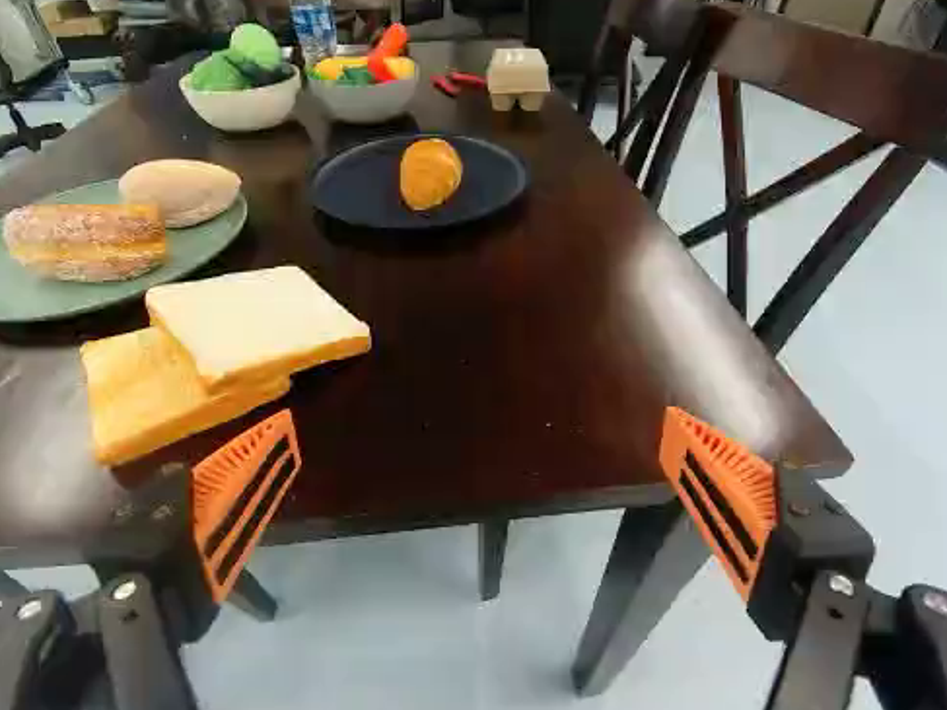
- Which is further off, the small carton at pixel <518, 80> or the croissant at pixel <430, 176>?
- The small carton, it's more distant.
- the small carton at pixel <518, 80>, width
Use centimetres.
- I'd put it at 9.7 centimetres.
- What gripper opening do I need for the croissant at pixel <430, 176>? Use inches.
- That'd be about 2.7 inches.
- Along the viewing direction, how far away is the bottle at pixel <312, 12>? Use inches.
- Looks like 25.0 inches.
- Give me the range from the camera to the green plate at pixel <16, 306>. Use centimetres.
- Looks like 37.1 centimetres.
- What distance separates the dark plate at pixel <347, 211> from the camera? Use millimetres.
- The dark plate at pixel <347, 211> sits about 491 millimetres away.
